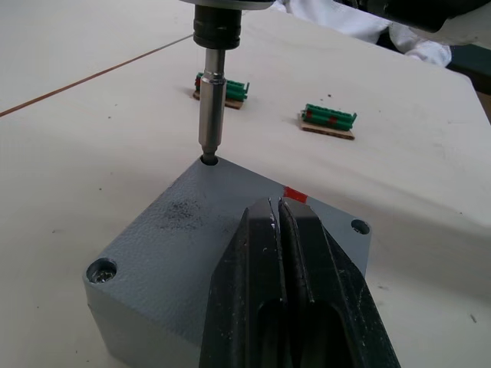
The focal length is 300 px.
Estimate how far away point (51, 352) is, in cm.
11.1
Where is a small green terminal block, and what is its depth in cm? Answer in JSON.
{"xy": [317, 115], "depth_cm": 27.5}
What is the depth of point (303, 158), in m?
0.240
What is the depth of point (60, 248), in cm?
14.0
